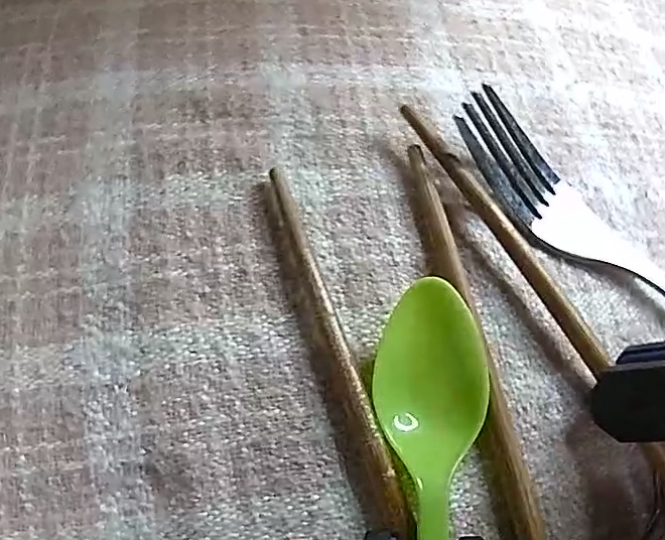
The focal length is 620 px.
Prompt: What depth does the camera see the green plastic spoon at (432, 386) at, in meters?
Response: Around 0.137 m.

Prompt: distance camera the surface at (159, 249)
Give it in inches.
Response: Around 5.9 in.

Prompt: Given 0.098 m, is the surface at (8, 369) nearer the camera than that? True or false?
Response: False.

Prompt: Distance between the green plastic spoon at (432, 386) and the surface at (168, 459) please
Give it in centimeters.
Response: Around 6.2 cm.

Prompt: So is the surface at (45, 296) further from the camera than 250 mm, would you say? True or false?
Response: False.

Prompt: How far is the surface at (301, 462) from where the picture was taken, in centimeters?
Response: Around 13.4 cm.

